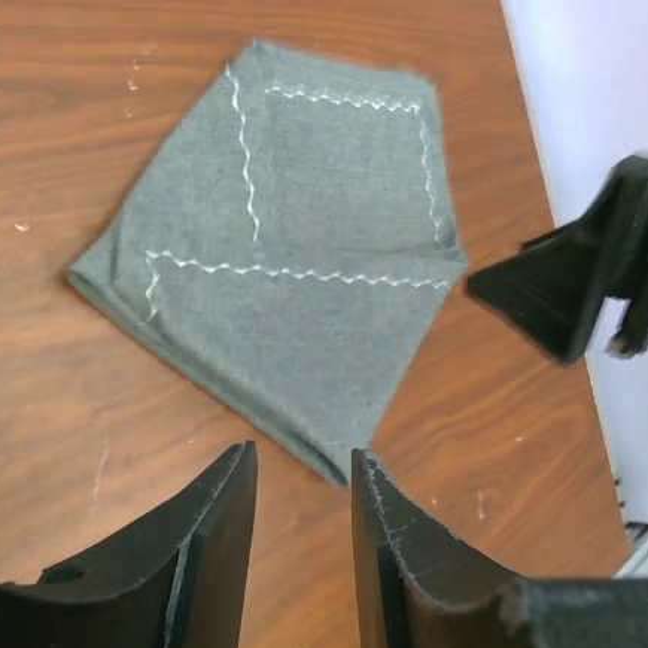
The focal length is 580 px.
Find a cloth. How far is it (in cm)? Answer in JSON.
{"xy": [280, 256], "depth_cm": 40.7}
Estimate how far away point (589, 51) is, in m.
0.606
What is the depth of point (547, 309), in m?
0.292
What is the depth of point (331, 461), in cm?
41.7
